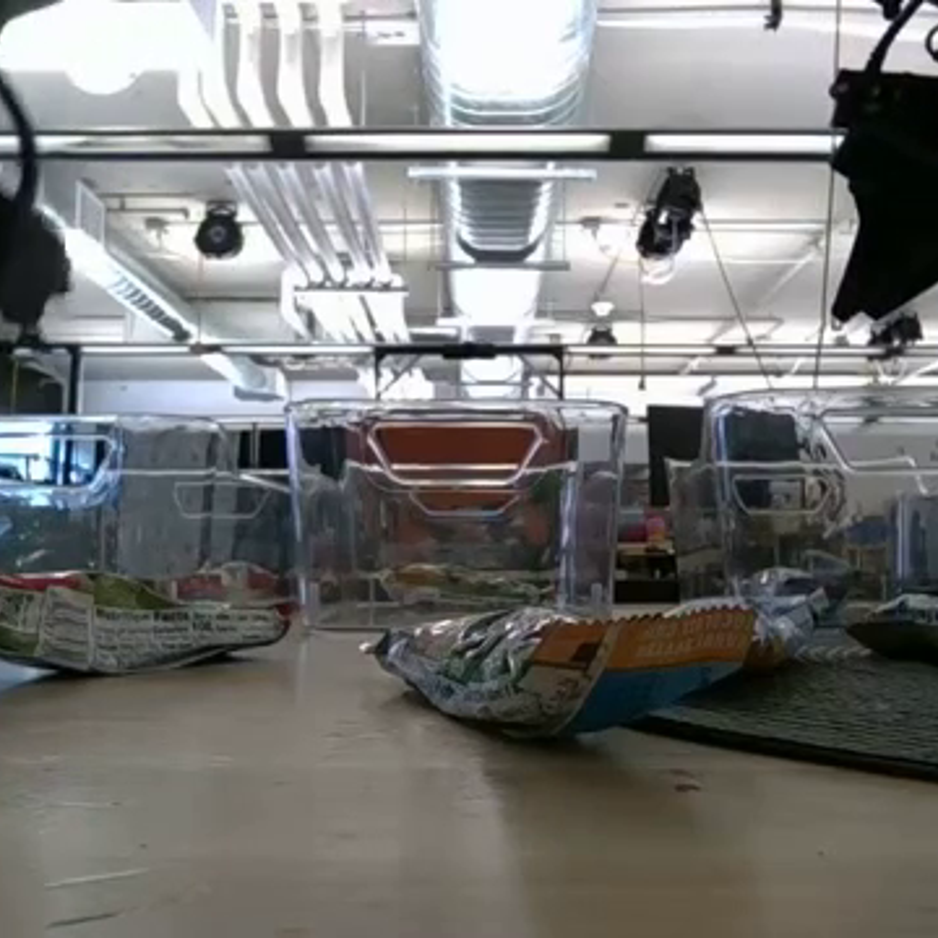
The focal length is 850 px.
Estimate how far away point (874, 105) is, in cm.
45.5
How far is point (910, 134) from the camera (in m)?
0.46
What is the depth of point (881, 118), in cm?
47.0
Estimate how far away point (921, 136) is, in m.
0.45
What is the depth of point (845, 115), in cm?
48.4
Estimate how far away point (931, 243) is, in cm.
43.3
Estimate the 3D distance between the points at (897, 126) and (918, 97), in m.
0.02
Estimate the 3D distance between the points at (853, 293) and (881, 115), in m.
0.10
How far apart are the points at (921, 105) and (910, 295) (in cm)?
11.3
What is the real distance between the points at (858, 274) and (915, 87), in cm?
10.0
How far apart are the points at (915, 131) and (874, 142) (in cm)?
6.6
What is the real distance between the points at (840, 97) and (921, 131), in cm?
4.6
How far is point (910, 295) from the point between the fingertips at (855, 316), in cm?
3.5
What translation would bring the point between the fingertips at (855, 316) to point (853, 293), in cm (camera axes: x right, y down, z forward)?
-1.6, -0.8, -3.2
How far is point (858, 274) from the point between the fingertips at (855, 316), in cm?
4.5
